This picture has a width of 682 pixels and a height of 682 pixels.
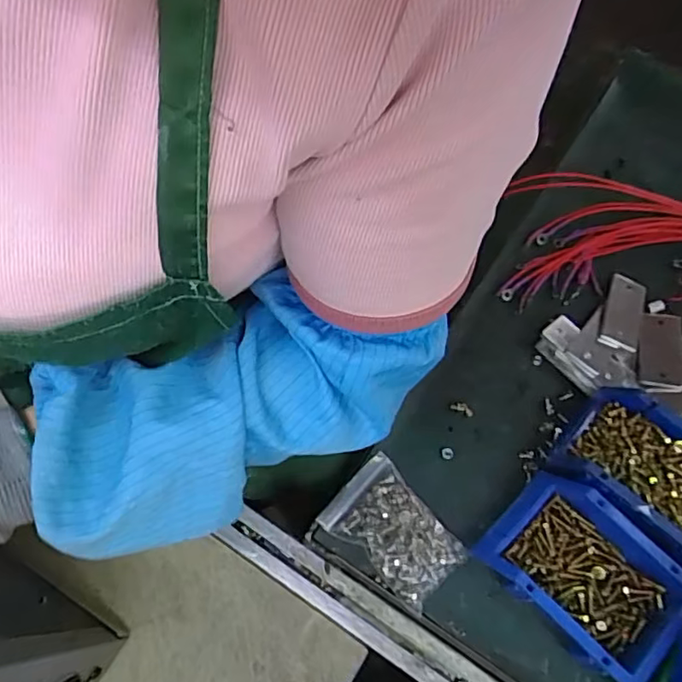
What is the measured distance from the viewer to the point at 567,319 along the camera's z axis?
2.082 feet

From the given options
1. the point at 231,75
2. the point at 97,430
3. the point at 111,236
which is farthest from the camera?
the point at 97,430

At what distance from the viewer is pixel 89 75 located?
160 millimetres

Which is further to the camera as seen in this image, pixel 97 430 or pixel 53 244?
pixel 97 430

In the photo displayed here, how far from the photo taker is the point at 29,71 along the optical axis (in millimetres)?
159

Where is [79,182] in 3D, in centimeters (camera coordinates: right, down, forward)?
(-8.0, -4.8, 17.8)

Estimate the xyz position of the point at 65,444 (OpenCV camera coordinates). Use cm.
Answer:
(-11.9, 4.5, 24.9)

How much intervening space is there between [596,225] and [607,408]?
0.237m

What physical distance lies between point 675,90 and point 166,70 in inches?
40.75

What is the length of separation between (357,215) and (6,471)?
0.616ft

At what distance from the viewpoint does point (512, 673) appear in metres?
0.513

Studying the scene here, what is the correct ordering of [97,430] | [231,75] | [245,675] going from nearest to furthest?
[231,75]
[97,430]
[245,675]

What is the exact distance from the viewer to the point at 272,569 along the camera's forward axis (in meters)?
0.552

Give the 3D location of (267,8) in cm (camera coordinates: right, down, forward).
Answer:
(-1.8, -8.1, 14.6)

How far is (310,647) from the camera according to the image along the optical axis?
0.524m

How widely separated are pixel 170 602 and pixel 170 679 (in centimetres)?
6.5

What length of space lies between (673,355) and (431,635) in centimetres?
38.7

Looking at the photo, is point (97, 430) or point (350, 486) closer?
point (97, 430)

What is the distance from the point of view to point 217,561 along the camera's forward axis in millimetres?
554

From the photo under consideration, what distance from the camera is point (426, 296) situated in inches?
10.13

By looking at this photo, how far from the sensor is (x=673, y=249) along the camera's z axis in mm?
700

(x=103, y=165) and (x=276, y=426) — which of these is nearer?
(x=103, y=165)

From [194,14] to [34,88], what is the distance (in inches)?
2.00
